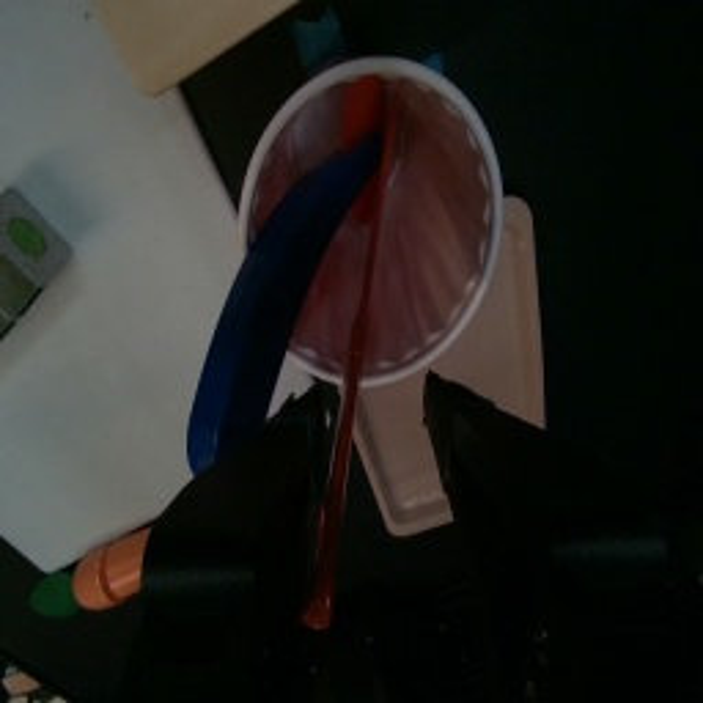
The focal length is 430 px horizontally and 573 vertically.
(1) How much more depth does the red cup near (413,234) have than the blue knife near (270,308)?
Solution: around 2.8 in
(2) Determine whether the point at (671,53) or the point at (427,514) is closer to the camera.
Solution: the point at (671,53)
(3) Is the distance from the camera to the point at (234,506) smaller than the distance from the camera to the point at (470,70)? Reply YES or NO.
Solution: YES
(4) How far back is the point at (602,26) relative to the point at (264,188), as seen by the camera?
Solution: around 2.2 in
